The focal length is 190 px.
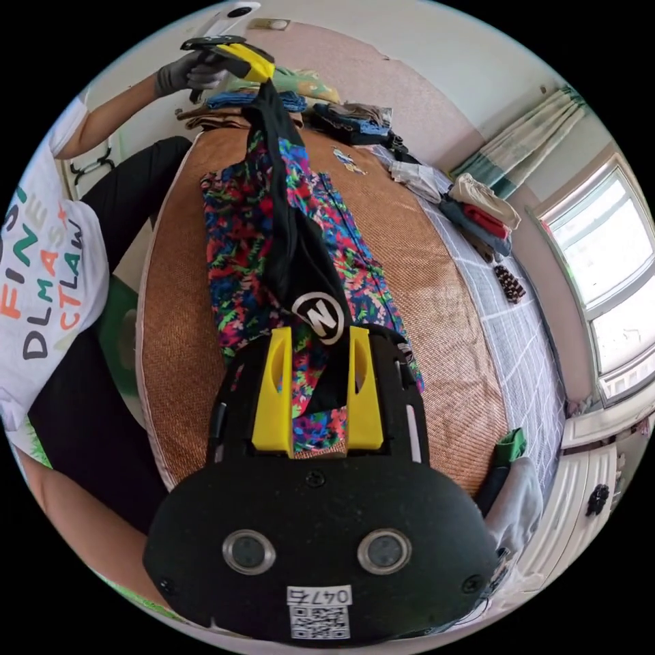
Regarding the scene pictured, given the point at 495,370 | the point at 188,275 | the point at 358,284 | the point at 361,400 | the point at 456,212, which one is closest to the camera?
the point at 361,400

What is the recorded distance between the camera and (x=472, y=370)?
44.0 centimetres

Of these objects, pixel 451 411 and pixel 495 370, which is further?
pixel 495 370

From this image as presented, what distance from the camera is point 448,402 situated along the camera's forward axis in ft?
1.223

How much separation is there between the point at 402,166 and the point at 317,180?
1.950 ft

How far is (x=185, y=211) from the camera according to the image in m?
0.272

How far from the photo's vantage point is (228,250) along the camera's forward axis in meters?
0.261

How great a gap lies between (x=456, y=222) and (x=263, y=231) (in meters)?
0.917

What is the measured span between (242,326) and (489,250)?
45.59 inches

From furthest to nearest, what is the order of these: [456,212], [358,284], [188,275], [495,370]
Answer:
[456,212]
[495,370]
[358,284]
[188,275]

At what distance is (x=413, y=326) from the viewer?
394mm

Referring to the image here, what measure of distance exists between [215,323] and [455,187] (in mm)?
1118

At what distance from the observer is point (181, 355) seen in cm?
21.3

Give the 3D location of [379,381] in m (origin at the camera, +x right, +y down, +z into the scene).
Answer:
(0.022, 0.021, 0.082)

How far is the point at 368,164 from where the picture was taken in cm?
62.7

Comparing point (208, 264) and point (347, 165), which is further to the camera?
point (347, 165)

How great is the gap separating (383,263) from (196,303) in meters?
0.386

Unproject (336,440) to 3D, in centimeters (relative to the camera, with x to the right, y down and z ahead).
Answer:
(1.0, 15.2, 24.9)

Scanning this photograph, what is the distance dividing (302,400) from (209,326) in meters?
0.164

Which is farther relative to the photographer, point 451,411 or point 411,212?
point 411,212

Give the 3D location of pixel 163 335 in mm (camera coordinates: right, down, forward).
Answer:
(-232, 3, 209)

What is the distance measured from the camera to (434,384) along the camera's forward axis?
37.1 centimetres

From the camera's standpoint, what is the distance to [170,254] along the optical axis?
24.1 centimetres
